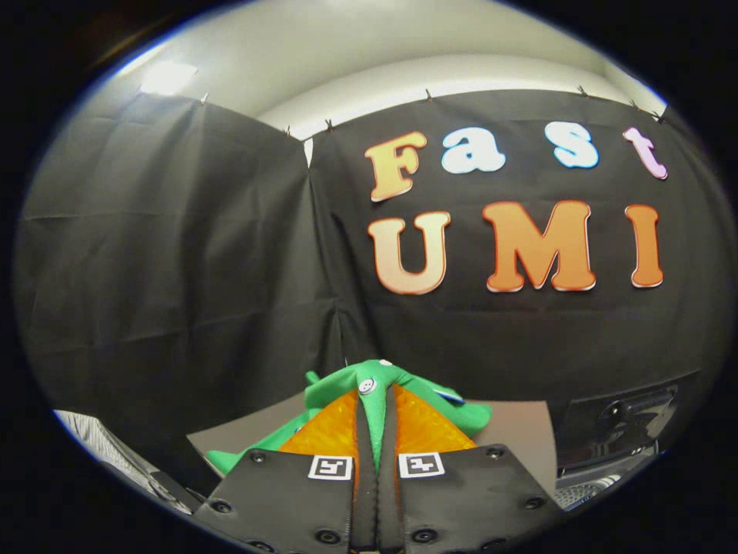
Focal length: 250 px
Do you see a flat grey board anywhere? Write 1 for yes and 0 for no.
1

